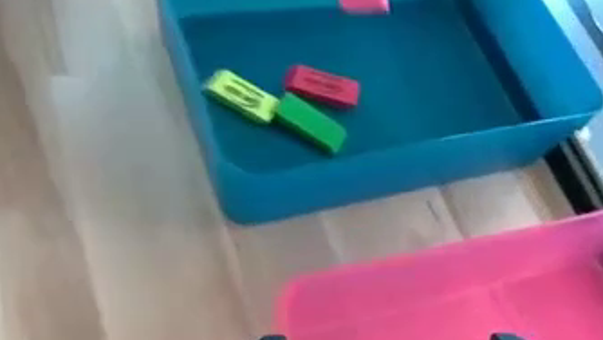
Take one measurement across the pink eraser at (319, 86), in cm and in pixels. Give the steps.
Real span ≈ 5.1 cm
Opposite edges: (286, 77), (359, 97)
Span in pixels = √((359 − 286)² + (97 − 77)²) = 76 px
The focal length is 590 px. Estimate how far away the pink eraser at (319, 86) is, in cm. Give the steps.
Distance from the camera = focal length × real span ÷ span in pixels = 590 × 5.1 ÷ 76 = 39.6 cm
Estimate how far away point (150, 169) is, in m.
0.350
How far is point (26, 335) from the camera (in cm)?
29.1
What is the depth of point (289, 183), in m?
0.315
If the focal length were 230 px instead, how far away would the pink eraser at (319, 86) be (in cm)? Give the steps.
Distance from the camera = focal length × real span ÷ span in pixels = 230 × 5.1 ÷ 76 = 15.4 cm
